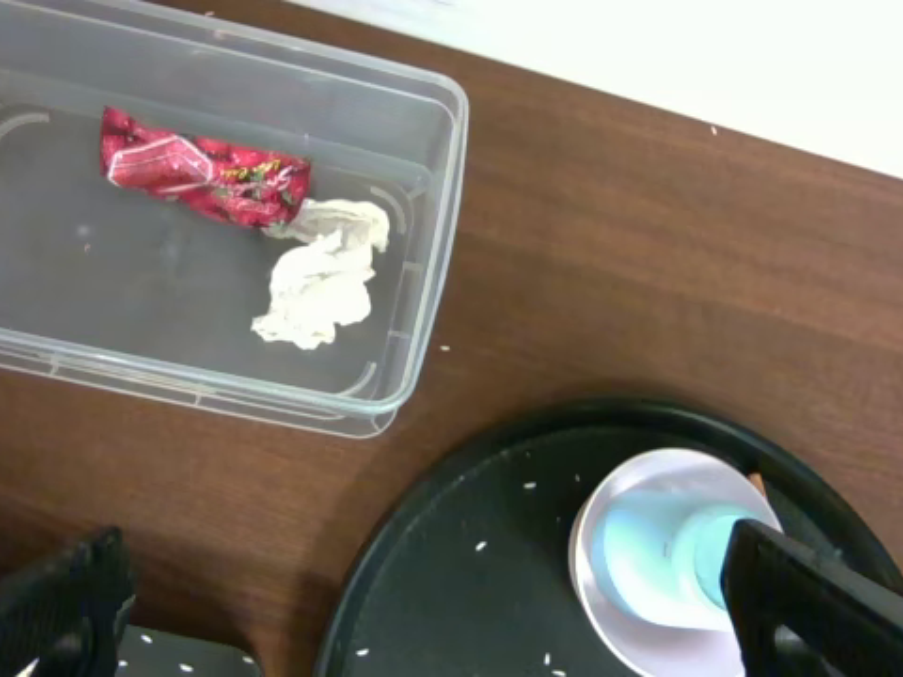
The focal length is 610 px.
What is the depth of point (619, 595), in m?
0.330
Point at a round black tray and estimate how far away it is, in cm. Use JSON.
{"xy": [458, 604], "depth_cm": 34.7}
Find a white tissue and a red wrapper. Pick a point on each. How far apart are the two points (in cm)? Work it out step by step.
White tissue: at (324, 269), depth ≈ 36.3 cm
Red wrapper: at (245, 185), depth ≈ 38.1 cm
Offset across the image ≈ 7.6 cm
Depth offset = 38.1 − 36.3 = 1.8 cm
Total distance = √(offset across the image² + depth offset²) = √(7.6² + 1.8²) = 7.8 cm
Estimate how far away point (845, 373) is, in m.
0.426
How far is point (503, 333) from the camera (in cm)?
40.3
